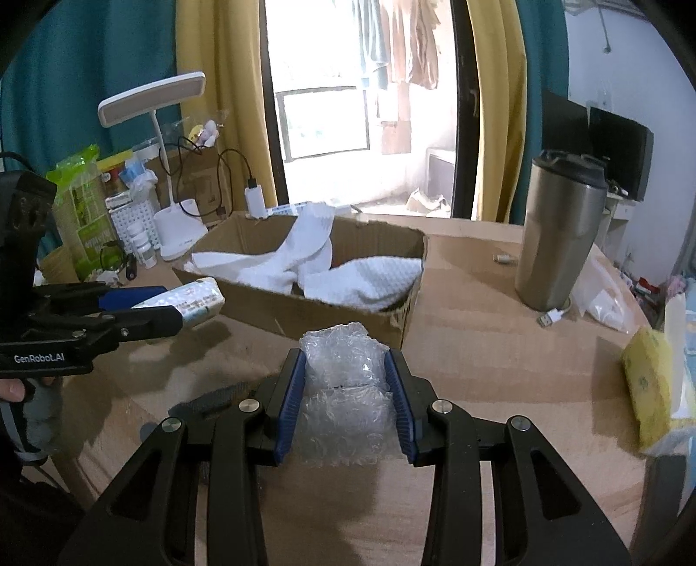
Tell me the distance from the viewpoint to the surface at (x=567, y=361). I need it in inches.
7.2 in
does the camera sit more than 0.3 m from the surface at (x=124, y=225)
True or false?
true
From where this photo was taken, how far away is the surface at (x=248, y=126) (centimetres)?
50.4 cm
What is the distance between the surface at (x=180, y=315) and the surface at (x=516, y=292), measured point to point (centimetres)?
32.9 cm
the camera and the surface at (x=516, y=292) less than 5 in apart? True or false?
false
